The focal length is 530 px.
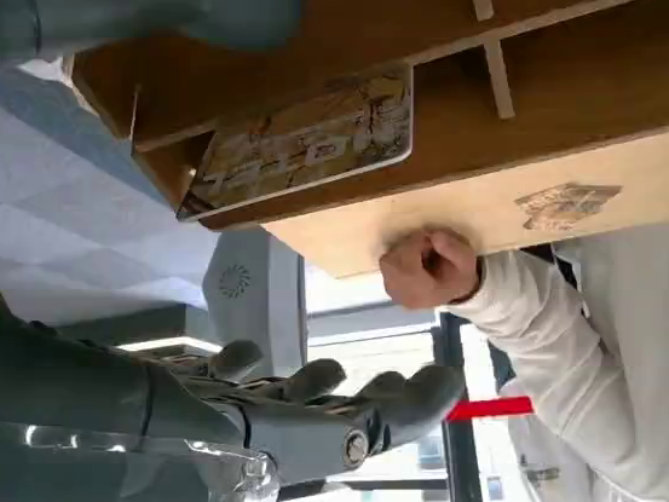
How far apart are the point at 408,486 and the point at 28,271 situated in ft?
9.61

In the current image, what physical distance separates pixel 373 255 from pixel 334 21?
18.47 inches

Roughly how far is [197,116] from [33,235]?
8.789 feet

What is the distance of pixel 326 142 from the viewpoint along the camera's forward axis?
0.372 feet

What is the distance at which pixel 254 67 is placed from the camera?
14.0cm

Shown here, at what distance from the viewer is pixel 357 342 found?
4.36 meters

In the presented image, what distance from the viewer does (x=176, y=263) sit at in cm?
287.8

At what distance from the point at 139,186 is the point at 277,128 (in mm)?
2065

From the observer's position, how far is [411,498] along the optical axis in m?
3.76

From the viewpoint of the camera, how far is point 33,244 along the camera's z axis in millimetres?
2530

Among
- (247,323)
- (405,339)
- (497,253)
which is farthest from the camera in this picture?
(405,339)

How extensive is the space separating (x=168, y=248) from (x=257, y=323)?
4.815 ft

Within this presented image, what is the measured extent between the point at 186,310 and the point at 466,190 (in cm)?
348.5

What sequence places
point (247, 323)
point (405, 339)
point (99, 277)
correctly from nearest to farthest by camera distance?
point (247, 323), point (99, 277), point (405, 339)

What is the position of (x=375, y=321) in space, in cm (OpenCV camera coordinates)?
(32.0, 55.6, 415.5)

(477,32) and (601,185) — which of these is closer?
(477,32)

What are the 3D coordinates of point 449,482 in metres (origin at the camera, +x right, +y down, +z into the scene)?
(0.758, 1.532, 3.470)

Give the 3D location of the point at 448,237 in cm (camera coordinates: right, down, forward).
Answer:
(11.1, -1.3, 52.0)

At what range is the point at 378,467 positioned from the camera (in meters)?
3.96

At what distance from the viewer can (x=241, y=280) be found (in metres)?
1.42

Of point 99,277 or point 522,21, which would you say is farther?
point 99,277

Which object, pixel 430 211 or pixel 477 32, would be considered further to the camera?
pixel 430 211

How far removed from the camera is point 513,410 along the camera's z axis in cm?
147.0
